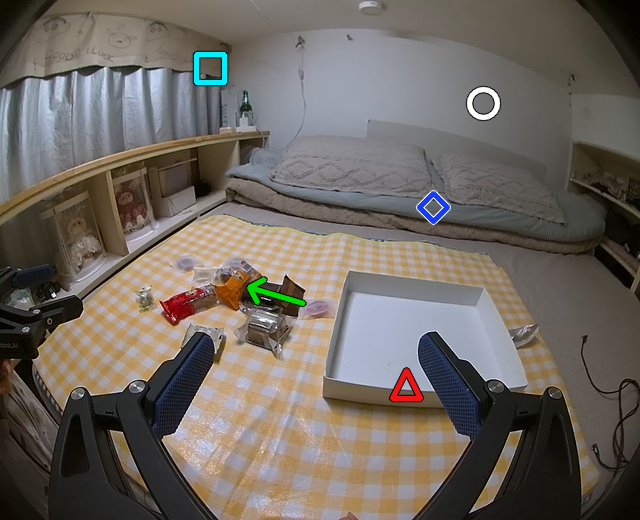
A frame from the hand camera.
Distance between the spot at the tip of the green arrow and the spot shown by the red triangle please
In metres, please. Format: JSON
{"value_m": 0.343}
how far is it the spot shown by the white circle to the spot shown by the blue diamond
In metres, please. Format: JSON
{"value_m": 0.821}
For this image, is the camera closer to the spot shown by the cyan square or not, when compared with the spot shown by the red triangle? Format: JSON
{"value": false}
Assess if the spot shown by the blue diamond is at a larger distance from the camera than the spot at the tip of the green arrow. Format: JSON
{"value": true}
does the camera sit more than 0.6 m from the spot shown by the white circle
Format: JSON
{"value": true}
